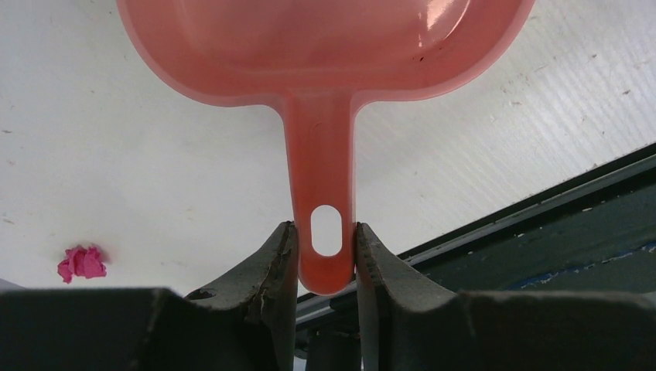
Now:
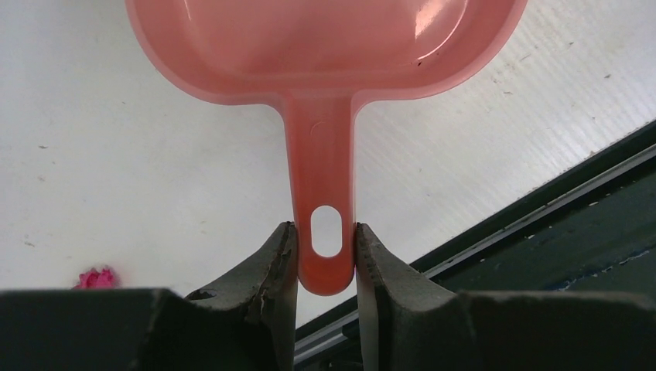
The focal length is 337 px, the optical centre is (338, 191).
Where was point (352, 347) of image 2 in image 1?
[340, 319]
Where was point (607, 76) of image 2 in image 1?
[626, 91]
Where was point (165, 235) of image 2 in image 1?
[150, 219]
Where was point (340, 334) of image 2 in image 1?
[328, 307]
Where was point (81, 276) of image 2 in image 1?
[68, 251]
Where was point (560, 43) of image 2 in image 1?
[581, 55]
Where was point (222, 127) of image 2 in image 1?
[205, 121]
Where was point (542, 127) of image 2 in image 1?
[548, 138]
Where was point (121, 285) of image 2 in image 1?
[110, 260]
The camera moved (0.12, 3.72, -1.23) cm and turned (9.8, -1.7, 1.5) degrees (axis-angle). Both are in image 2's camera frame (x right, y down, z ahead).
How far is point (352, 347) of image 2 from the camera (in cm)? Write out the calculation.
In image 1: (340, 319)
Lens distortion: small
Without the rotation = (340, 319) rotated by (-9.8, 1.7, -1.5) degrees = (355, 390)
Parallax in y = 390 - 347 = 43 px
Pixels from centre = 390 - 191 = 199 px
Depth = (focal length · move down - pixels from centre · move ahead) / parallax = (337 · 3.72 - 199 · (-1.23)) / 43 = (1253.64 - (-244.77)) / 43 = 1498.41 / 43 = 34.8 cm
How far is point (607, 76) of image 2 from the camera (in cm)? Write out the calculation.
In image 1: (626, 91)
Lens distortion: small
Without the rotation = (626, 91) rotated by (-9.8, 1.7, -1.5) degrees = (631, 142)
Parallax in y = 142 - 76 = 66 px
Pixels from centre = 142 - 191 = -49 px
Depth = (focal length · move down - pixels from centre · move ahead) / parallax = (337 · 3.72 - (-49) · (-1.23)) / 66 = (1253.64 - 60.27) / 66 = 1193.37 / 66 = 18.1 cm
